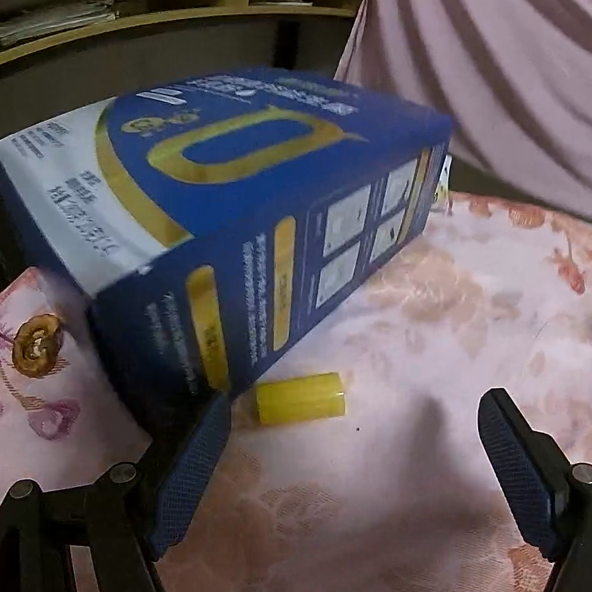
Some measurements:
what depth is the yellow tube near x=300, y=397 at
About 12.0 centimetres from the camera.
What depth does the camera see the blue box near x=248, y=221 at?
Estimated at 8.6 centimetres.
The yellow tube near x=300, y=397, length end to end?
My estimate is 2.9 centimetres.
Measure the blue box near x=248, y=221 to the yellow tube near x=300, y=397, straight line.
Around 6.1 centimetres, point to point.
